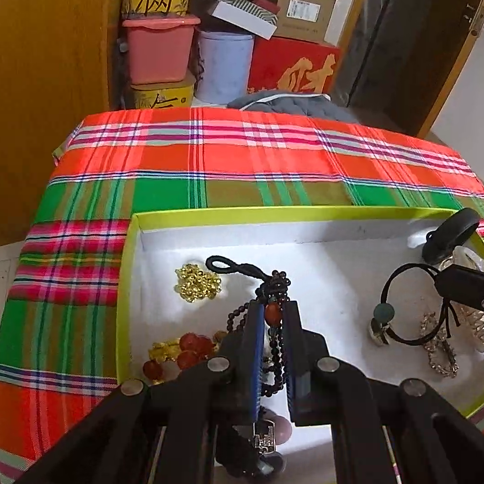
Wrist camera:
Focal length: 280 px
Q: The small gold charm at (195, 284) wider than 10mm?
a) Yes b) No
A: a)
Q: Pick right or left: where is the white tray at (337, 255) relative to the plaid cloth at (124, 163) in the photo?
a) left b) right
A: b)
Q: Seen from the wrist camera, is moving the small gold charm toward the white tray at (337, 255) a move to the right or to the left?
a) left b) right
A: b)
